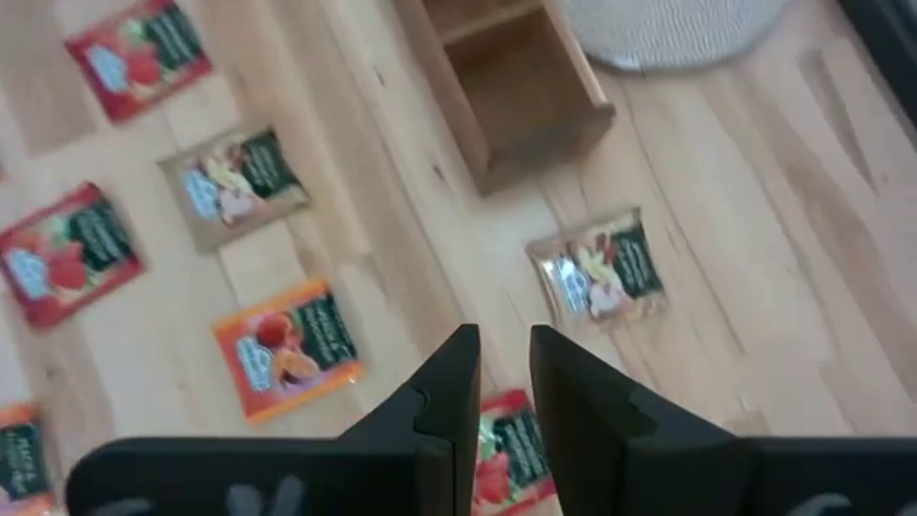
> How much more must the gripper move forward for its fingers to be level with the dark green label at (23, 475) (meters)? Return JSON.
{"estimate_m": 0.115}
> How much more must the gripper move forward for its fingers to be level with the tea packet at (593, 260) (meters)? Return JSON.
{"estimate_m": 0.179}
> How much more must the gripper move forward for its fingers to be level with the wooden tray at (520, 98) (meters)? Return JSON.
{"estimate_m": 0.223}
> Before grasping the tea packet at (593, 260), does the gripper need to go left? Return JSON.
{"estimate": false}
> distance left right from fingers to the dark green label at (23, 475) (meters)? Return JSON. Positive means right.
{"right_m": -0.267}
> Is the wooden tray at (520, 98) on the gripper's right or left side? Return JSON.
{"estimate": "right"}
